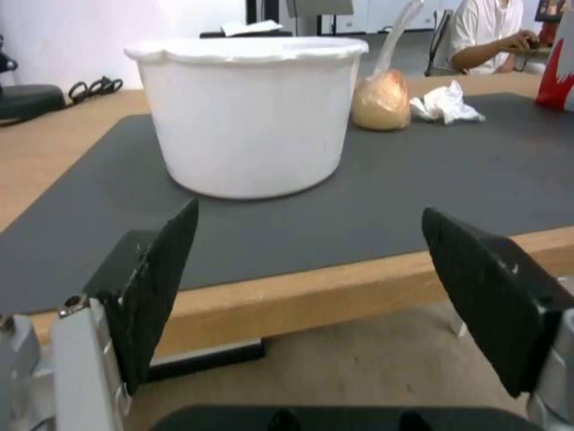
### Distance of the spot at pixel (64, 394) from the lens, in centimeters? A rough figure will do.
6 cm or so.

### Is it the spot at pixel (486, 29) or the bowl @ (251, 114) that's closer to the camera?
The bowl @ (251, 114) is the nearer one.

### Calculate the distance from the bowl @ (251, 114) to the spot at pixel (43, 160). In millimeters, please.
Roughly 282 mm.

